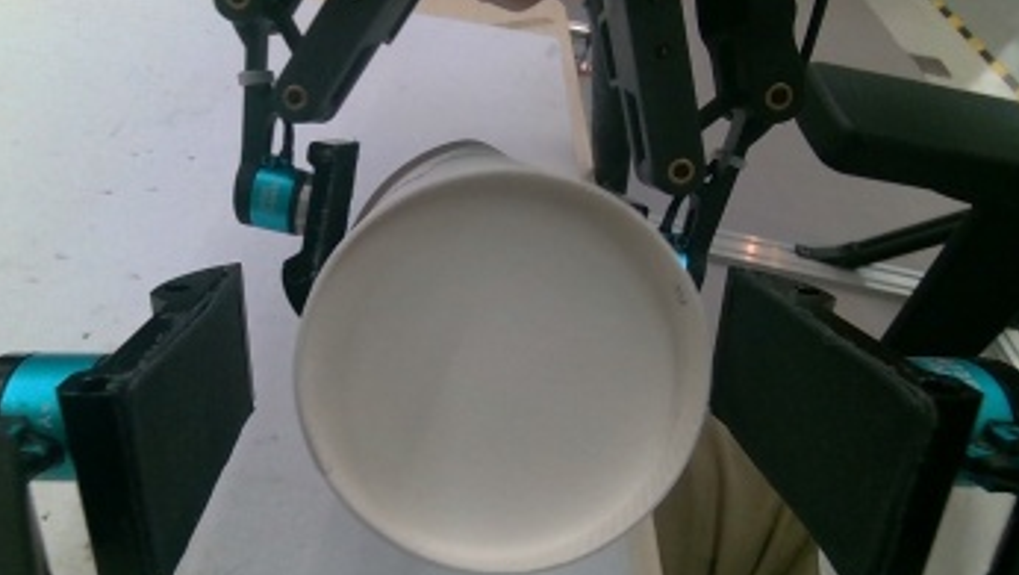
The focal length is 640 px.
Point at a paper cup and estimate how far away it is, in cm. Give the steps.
Location: (505, 352)
Endpoints: (319, 278), (685, 461)
Size in the image = √((685 - 319)² + (461 - 278)²) = 409 px
Physical size ≈ 5.2 cm
Depth = focal length · physical size / size in the image = 640 · 5.2 / 409 = 8.1 cm
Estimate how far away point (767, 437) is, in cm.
8.9
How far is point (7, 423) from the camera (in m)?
0.077
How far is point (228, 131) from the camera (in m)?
0.328
